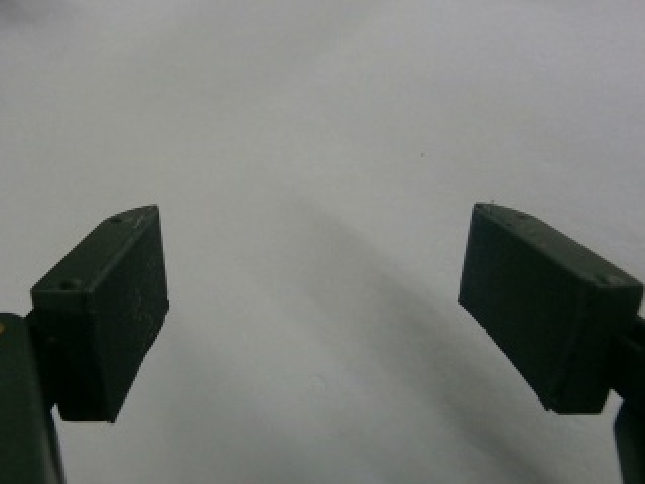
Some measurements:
Question: Is the spot at pixel column 549, row 156 nearer to the camera than the spot at pixel column 9, row 182, or the other way round?
Answer: The spot at pixel column 549, row 156 sits closer.

Question: Of the spot at pixel column 319, row 333 and the spot at pixel column 514, row 269, which sits deeper in the scene?
Answer: The spot at pixel column 319, row 333 lies farther out.

Question: farther from camera: the spot at pixel column 454, row 63 or the spot at pixel column 170, row 59?
Answer: The farther one is the spot at pixel column 170, row 59.

Question: Could you estimate how far the spot at pixel column 291, row 408 is from the camera? A rough figure will do.
Answer: Approximately 134 millimeters.

Question: dist the spot at pixel column 170, row 59 to the spot at pixel column 549, row 156? A rough figure will do.
Answer: They're about 186 millimeters apart.

